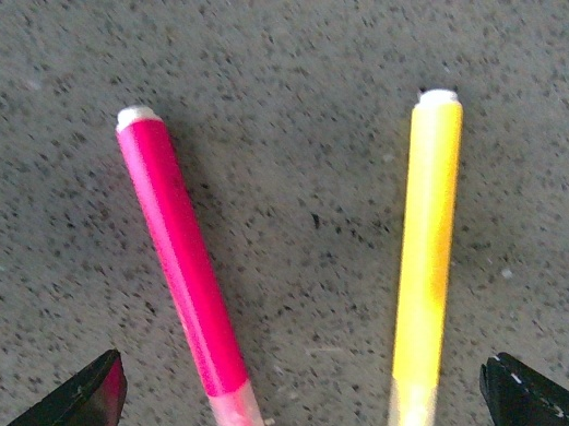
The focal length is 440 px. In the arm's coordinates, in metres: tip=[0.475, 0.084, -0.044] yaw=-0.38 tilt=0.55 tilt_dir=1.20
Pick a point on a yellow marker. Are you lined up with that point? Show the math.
Yellow marker: pixel (425, 274)
Spot straight below the gripper: (283, 335)
Error right in the picture: about 0.043 m
Error up in the picture: about 0.022 m
Picture right, in the arm's axes = (cos(yaw), sin(yaw)) = (cos(-0.38), sin(-0.38)) = (0.929, -0.371)
Picture up, in the arm's axes = (-sin(yaw), cos(yaw)) = (0.371, 0.929)
Move = error right * picture right + error up * picture up = 0.043 * (0.929, -0.371) + 0.022 * (0.371, 0.929) = (0.048, 0.004) m
New position = tip + move = (0.475, 0.084) + (0.048, 0.004) = (0.523, 0.088) m
Distance to move = sqrt(0.048^2 + 0.004^2) = 0.048 m
Lined up (within 0.02 m)? 0.048 >= 0.02, so no
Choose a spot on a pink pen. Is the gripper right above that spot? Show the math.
Pink pen: pixel (190, 317)
Spot straight below the gripper: (283, 335)
Error right in the picture: about -0.031 m
Error up in the picture: about 0.007 m
Picture right, in the arm's axes = (cos(yaw), sin(yaw)) = (cos(-0.38), sin(-0.38)) = (0.929, -0.371)
Picture up, in the arm's axes = (-sin(yaw), cos(yaw)) = (0.371, 0.929)
Move = error right * picture right + error up * picture up = -0.031 * (0.929, -0.371) + 0.007 * (0.371, 0.929) = (-0.026, 0.018) m
New position = tip + move = (0.475, 0.084) + (-0.026, 0.018) = (0.449, 0.102) m
Distance to move = sqrt((-0.026)^2 + 0.018^2) = 0.032 m
Lined up (within 0.02 m)? 0.032 >= 0.02, so no
